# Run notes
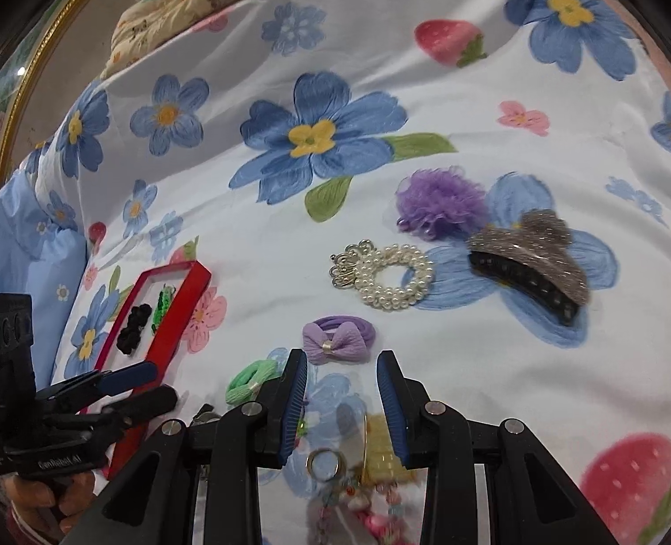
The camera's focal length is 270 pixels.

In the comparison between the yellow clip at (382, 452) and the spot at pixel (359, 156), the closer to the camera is the yellow clip at (382, 452).
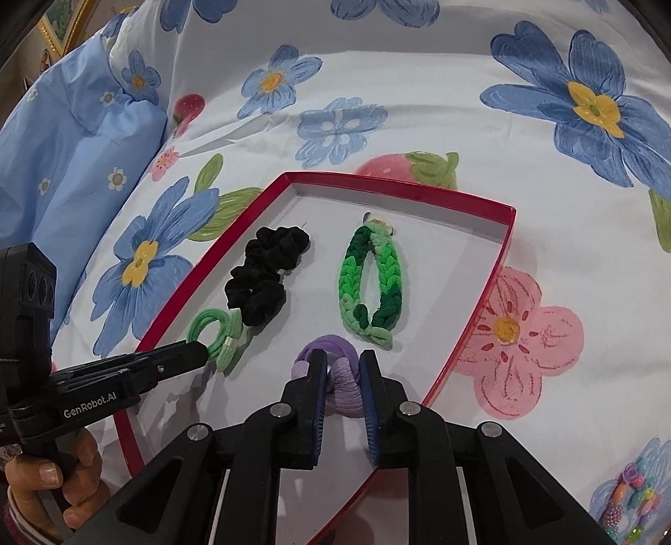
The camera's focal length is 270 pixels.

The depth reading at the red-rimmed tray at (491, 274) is 4.4 inches.
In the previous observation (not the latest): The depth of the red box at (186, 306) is 10.8 inches.
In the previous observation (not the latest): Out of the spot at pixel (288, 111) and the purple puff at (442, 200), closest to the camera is the purple puff at (442, 200).
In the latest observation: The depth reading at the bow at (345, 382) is 4.6 inches.
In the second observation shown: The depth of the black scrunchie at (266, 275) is 7.6 inches.
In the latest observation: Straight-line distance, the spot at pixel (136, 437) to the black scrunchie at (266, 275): 7.5 inches.
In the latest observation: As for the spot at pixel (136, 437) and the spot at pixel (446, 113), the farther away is the spot at pixel (446, 113).
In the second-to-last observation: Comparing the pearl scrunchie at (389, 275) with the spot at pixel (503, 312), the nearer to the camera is the spot at pixel (503, 312).
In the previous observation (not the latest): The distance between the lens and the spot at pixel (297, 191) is 12.7 inches.
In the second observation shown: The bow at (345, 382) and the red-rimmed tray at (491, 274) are 3.3 inches apart.
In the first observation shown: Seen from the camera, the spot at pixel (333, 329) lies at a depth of 7.1 inches.
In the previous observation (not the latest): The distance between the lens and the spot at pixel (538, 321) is 5.3 inches.
